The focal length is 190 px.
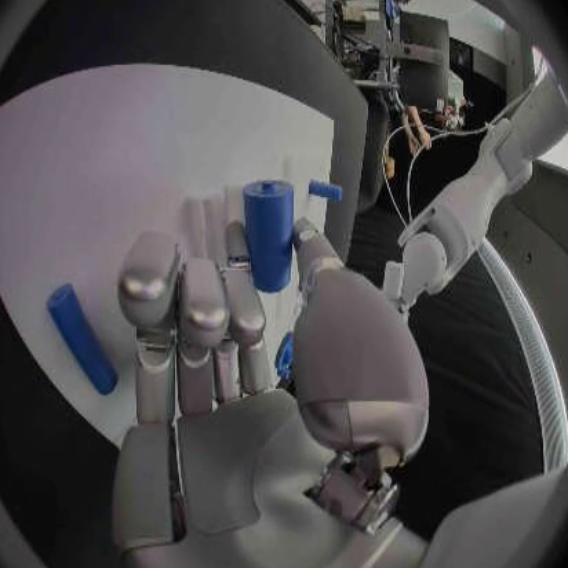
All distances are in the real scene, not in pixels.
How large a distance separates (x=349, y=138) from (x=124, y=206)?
432 millimetres

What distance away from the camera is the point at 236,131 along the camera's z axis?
0.111m

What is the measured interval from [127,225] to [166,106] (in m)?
0.054

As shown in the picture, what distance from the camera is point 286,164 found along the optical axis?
6.74 inches

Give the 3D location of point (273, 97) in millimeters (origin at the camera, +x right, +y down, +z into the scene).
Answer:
(-6, -129, 129)

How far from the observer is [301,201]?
0.216 meters

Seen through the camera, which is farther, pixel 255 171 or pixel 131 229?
pixel 255 171

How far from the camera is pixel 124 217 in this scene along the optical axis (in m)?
0.068

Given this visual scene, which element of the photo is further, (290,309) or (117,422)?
(290,309)

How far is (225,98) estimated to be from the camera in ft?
0.309

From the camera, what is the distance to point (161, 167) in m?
0.078

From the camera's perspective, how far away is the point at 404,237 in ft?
0.997

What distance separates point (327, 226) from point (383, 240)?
71.89 inches

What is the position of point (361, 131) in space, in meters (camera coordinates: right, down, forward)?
(0.231, -0.351, 0.446)

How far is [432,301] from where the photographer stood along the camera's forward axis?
1192mm

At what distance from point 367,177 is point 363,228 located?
3.233 feet

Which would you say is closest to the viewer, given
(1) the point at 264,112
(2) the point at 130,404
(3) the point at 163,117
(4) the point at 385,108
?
(3) the point at 163,117

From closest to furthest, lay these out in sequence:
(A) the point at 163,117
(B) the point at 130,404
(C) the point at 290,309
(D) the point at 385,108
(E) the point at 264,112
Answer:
(A) the point at 163,117
(B) the point at 130,404
(E) the point at 264,112
(C) the point at 290,309
(D) the point at 385,108

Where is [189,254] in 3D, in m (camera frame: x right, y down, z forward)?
(-0.061, -0.015, 0.109)

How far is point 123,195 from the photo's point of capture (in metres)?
0.064

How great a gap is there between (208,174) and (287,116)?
0.101 metres

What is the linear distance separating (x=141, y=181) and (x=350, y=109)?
0.424 metres

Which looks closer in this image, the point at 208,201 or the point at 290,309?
the point at 208,201
